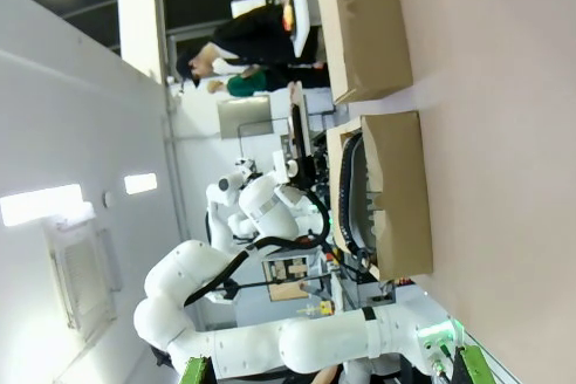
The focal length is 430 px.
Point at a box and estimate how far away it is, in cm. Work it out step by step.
Location: (392, 136)
Edges: (371, 116), (387, 278)
Apparent span = √((387 - 371)² + (278 - 116)²) = 163 px
True span ≈ 23.3 cm
Depth = focal length · true span / apparent span = 430 · 23.3 / 163 = 61.5 cm
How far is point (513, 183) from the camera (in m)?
0.363
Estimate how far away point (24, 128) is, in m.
2.185
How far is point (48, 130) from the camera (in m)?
2.501
